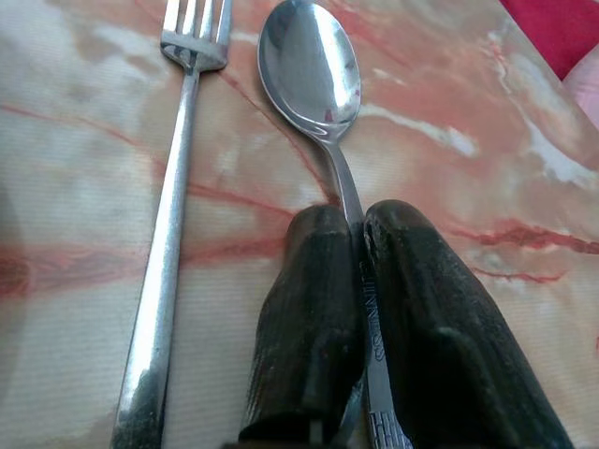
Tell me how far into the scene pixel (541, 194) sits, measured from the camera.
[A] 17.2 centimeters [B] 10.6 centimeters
A

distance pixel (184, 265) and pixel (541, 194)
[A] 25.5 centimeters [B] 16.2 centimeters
B

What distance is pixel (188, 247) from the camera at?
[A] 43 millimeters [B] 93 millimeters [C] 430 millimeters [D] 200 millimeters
B

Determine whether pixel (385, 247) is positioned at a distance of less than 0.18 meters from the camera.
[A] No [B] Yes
B

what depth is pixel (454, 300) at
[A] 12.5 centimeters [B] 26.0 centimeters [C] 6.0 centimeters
C

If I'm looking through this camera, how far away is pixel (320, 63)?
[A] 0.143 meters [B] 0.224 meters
A

